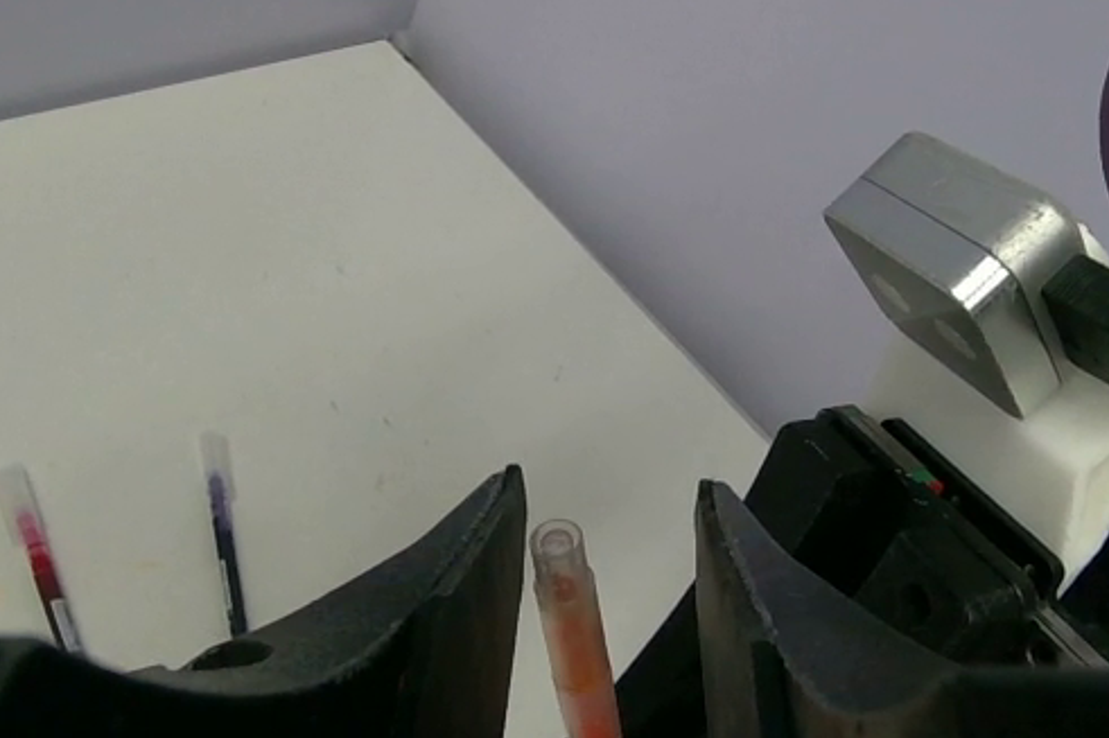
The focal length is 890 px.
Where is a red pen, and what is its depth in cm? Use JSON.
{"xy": [14, 493], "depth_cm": 47.8}
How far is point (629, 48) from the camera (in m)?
0.72
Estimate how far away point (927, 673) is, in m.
0.07
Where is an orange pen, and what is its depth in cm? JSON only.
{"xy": [568, 599], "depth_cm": 14.4}
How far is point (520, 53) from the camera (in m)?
0.79
